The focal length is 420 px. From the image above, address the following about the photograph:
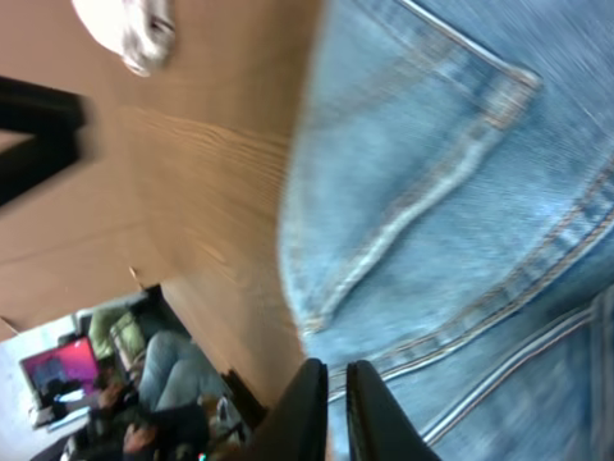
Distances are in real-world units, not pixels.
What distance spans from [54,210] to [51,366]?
2.609 meters

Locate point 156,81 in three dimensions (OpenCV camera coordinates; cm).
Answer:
(-20.4, -20.3, 57.8)

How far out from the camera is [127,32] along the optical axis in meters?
0.478

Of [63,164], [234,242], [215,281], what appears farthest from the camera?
[215,281]

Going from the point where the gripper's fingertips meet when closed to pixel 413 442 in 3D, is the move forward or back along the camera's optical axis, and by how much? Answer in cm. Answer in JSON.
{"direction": "back", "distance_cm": 3.7}

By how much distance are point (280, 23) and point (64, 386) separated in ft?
10.738

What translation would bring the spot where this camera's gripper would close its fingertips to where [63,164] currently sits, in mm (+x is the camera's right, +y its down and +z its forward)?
(-81, -55, 37)

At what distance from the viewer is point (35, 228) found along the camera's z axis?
0.812 meters

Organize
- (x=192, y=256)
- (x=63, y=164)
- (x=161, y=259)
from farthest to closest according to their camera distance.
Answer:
(x=161, y=259)
(x=192, y=256)
(x=63, y=164)

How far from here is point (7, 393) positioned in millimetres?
3874

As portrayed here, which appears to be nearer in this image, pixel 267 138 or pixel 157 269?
pixel 267 138

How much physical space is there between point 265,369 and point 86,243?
0.558 metres

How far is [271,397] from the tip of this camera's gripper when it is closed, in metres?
0.453

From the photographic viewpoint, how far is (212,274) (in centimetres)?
58.6

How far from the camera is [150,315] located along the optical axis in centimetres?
386.9

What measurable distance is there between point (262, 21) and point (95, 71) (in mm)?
612

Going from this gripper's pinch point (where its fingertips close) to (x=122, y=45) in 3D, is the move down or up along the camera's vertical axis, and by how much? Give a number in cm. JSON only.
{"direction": "up", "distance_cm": 25.1}

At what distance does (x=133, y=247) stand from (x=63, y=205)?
0.525 ft

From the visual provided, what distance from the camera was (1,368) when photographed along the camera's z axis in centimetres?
378.7

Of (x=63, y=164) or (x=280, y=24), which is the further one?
(x=280, y=24)

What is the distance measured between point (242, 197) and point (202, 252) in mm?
205

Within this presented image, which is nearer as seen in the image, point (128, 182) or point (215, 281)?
point (215, 281)

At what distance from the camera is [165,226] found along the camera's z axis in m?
0.760

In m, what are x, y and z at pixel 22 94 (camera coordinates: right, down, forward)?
(-0.079, -0.038, 0.120)

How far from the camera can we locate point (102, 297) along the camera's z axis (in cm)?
92.2

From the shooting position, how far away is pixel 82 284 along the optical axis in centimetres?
89.1

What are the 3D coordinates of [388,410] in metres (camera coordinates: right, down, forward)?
(0.013, 0.029, 0.067)
